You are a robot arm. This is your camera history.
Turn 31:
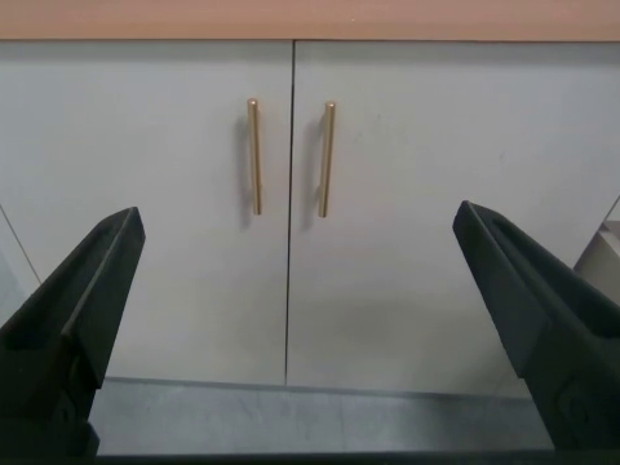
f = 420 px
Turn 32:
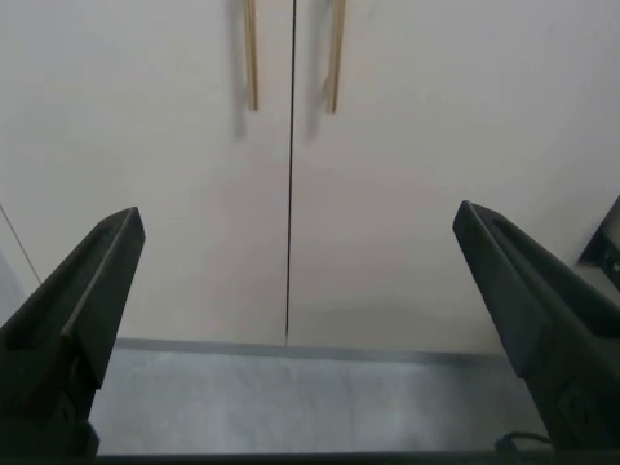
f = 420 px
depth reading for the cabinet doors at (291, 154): 20 inches.
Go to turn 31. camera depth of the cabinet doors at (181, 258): 23 inches.
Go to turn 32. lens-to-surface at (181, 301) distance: 26 inches.
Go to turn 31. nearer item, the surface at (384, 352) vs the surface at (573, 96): The surface at (573, 96).
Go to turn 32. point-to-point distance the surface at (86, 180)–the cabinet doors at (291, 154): 10 inches.
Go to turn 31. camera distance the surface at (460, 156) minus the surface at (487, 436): -15 inches.
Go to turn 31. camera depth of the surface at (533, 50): 17 inches.
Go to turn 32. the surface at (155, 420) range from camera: 28 inches.
